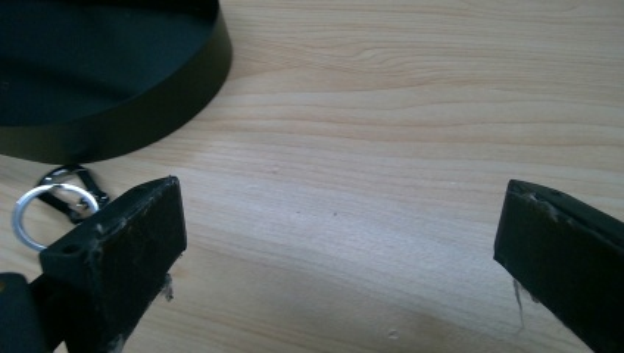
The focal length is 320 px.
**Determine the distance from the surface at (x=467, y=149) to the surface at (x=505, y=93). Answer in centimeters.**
4.9 cm.

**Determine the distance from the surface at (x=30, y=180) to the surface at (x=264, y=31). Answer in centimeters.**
16.2 cm.

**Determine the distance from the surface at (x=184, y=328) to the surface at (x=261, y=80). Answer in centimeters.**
13.8 cm.

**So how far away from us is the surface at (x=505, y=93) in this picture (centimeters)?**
17.6 cm.

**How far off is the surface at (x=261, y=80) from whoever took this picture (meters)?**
0.193 m.

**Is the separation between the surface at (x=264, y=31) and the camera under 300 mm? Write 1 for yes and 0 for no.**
1

